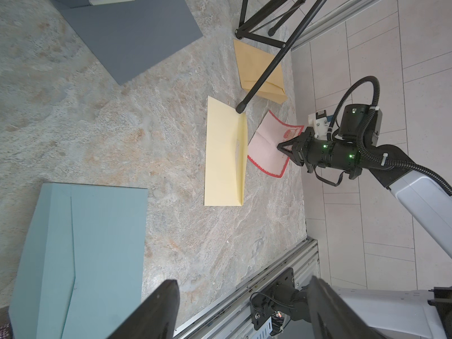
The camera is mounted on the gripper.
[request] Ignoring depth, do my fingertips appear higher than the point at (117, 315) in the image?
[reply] Yes.
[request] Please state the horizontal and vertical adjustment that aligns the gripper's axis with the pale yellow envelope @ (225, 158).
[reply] Left by 43mm; down by 69mm.
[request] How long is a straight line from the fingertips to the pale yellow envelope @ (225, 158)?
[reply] 348mm.
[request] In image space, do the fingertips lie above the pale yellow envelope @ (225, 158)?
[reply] No.
